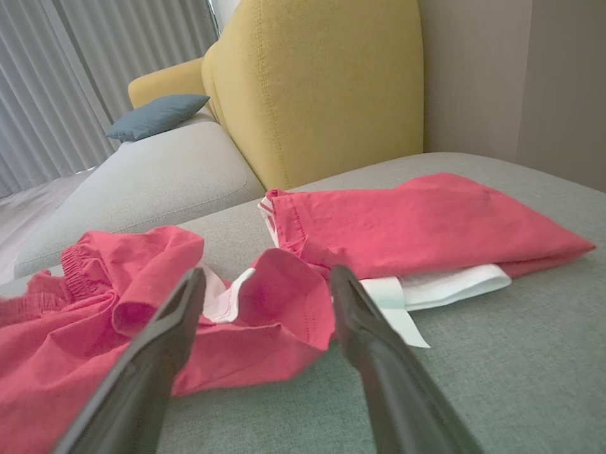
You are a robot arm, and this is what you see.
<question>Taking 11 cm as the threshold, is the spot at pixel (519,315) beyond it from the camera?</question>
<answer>yes</answer>
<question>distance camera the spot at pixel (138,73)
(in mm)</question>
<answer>Depth: 3152 mm.</answer>
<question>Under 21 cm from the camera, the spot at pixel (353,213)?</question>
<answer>no</answer>
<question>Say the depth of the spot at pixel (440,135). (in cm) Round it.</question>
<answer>62 cm.</answer>
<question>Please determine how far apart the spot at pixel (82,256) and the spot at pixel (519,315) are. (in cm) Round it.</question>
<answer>Around 34 cm, point to point.</answer>
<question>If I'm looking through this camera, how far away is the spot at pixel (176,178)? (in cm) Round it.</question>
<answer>69 cm, roughly.</answer>
